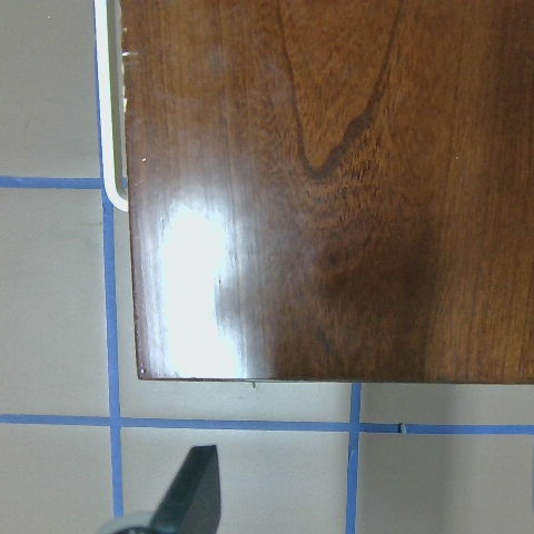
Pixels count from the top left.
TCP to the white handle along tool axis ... 0.175 m
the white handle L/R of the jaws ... left
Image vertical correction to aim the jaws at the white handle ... up
